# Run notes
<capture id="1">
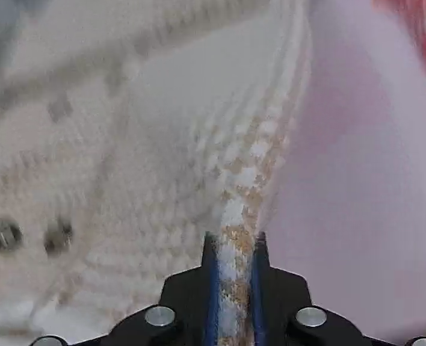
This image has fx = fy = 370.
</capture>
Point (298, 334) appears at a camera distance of 7 cm.
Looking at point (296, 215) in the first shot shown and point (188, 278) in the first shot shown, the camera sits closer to point (188, 278) in the first shot shown.
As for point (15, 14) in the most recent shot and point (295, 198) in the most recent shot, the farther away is point (15, 14) in the most recent shot.
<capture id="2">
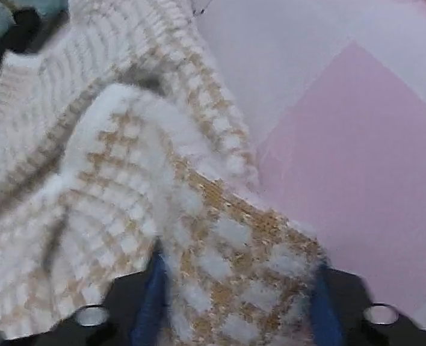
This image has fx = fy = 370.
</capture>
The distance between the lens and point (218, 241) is 11 cm.
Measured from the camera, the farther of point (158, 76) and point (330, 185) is point (158, 76).
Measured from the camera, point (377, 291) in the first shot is 14 cm away.
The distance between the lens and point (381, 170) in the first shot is 17 cm.
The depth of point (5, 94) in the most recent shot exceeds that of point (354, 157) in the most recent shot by 27 cm.
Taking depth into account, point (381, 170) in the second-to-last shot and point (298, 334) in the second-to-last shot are 12 cm apart.
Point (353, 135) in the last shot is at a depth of 13 cm.
